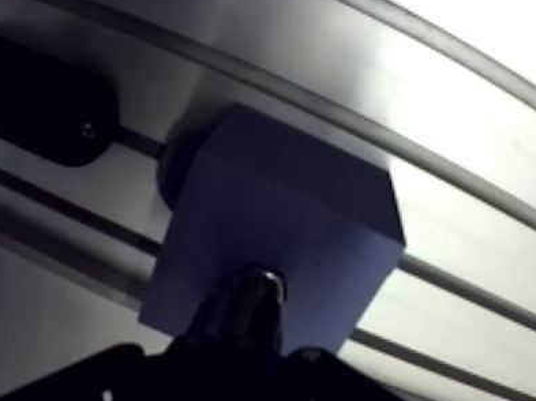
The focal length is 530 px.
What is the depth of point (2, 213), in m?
0.249
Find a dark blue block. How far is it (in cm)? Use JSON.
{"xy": [287, 205], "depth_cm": 16.9}
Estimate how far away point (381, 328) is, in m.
0.274
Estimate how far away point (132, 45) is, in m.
0.207
